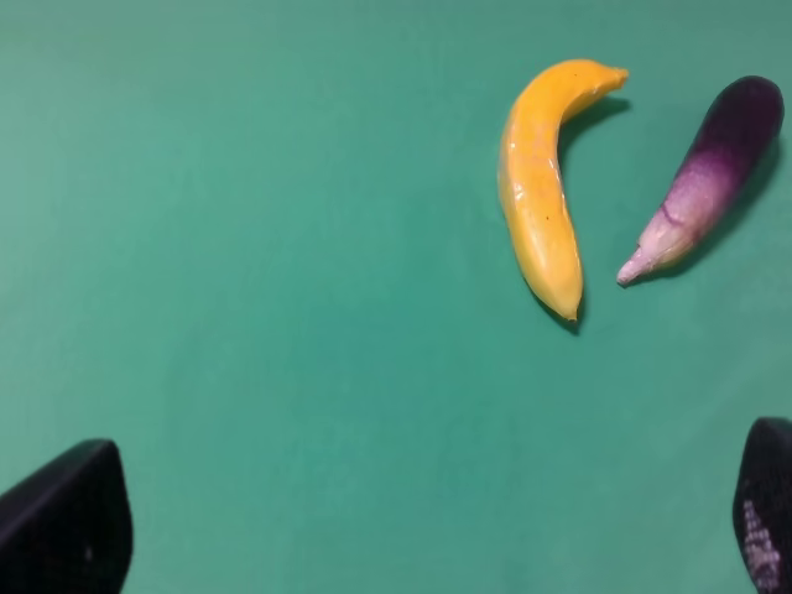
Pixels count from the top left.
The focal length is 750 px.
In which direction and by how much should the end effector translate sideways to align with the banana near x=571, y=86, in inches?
right: 4 inches
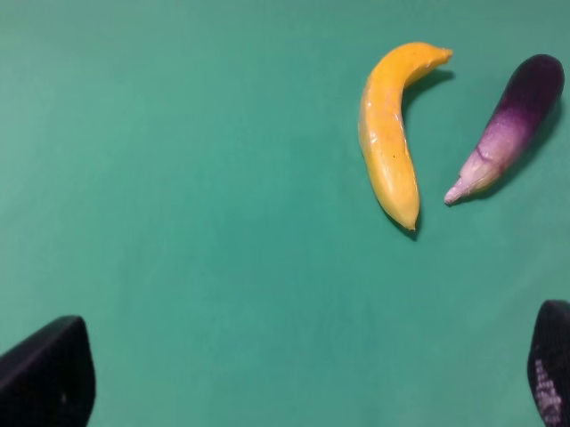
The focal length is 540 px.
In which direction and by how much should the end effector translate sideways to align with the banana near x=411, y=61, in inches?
right: 4 inches
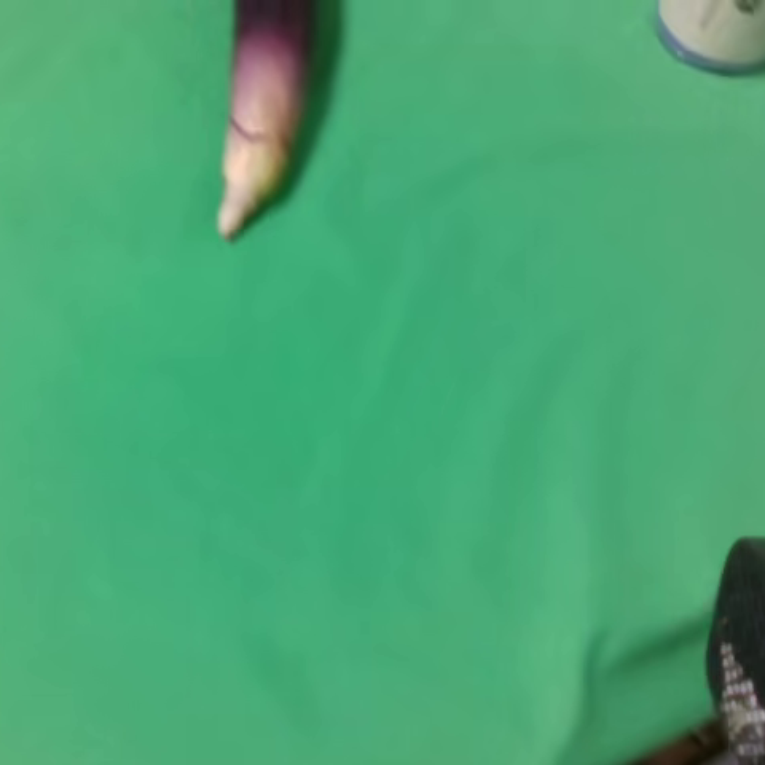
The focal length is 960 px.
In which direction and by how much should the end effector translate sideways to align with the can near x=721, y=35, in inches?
right: 8 inches
